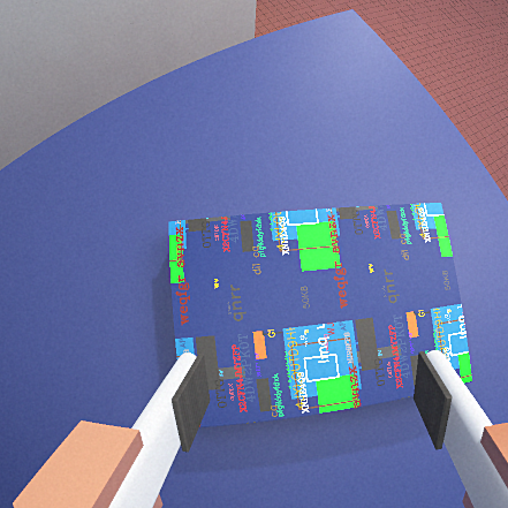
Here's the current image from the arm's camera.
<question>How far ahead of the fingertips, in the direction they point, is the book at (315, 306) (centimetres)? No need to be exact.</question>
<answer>Roughly 12 centimetres</answer>
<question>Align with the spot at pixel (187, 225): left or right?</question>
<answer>Left</answer>
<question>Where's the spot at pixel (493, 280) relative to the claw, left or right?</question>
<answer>Right</answer>
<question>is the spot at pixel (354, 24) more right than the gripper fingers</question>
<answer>Yes</answer>
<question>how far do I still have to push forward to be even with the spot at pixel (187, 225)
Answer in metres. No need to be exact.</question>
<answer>Roughly 0.13 metres</answer>
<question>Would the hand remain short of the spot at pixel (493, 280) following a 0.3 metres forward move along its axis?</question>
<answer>No</answer>
